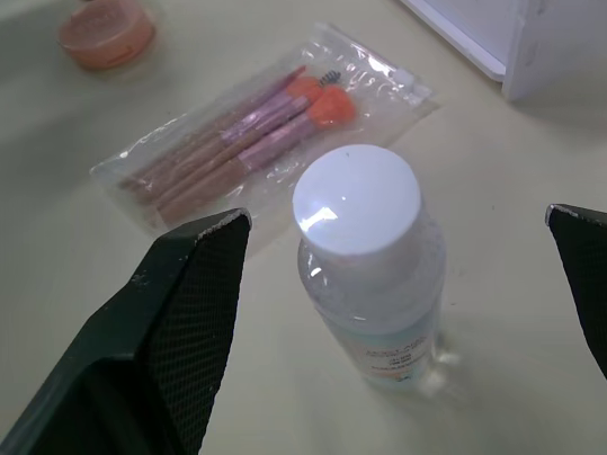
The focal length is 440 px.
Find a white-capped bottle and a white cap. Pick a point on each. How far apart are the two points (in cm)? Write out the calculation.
White-capped bottle: pixel (372, 251), depth ≈ 7.1 cm
White cap: pixel (356, 198), depth ≈ 7.6 cm
Gap in the image plane ≈ 0.9 cm
Depth gap = 7.6 - 7.1 = 0.5 cm
Straight-line distance = √(gap in the image plane² + depth gap²) = √(0.9² + 0.5²) = 1.0 cm
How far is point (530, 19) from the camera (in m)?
0.176
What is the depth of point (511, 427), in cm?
12.8
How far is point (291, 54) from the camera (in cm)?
25.0
